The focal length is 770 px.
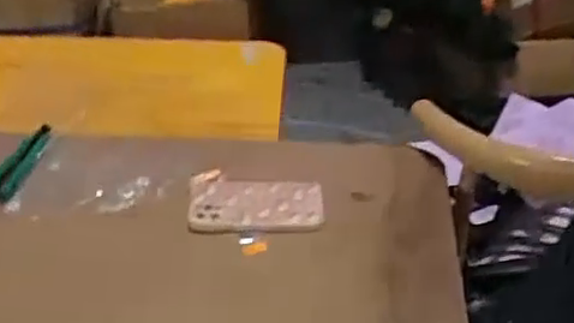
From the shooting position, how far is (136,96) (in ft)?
3.77

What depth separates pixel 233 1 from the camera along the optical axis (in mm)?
2031

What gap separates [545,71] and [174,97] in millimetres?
1002

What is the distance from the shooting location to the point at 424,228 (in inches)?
37.49

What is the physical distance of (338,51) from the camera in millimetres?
2081

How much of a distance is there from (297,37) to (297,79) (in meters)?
0.11

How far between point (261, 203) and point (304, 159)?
92 mm

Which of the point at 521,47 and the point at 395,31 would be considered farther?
the point at 395,31

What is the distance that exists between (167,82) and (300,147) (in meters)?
0.28

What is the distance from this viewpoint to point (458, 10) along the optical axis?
1857 mm

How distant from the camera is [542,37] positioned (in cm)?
182.4

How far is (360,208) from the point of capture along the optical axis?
3.129 ft

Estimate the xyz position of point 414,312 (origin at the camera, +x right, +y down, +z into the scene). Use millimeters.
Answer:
(138, 163, 828)

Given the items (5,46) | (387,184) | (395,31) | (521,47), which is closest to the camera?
(387,184)

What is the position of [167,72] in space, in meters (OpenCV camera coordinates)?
(-0.176, -0.132, 1.159)

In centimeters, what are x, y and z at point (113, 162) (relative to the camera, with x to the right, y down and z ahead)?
(-21.8, 0.2, 99.0)

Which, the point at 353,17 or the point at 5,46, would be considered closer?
the point at 5,46

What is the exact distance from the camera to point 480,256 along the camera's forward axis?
110.8 centimetres

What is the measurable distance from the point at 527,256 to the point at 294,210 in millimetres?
402

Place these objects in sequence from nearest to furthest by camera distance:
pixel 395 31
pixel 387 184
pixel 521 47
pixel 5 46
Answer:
pixel 387 184
pixel 5 46
pixel 521 47
pixel 395 31

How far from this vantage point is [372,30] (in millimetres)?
1970

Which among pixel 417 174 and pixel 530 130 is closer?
pixel 417 174

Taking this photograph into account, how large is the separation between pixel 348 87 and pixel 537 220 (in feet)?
3.44
